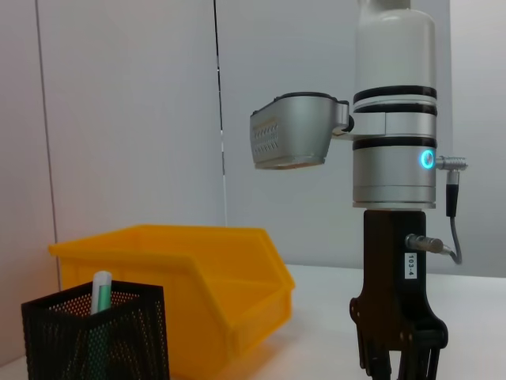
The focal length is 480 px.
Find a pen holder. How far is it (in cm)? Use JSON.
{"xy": [96, 336], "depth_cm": 30.5}
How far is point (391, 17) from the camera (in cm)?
30.1
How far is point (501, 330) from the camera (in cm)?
52.3
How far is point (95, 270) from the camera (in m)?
0.473
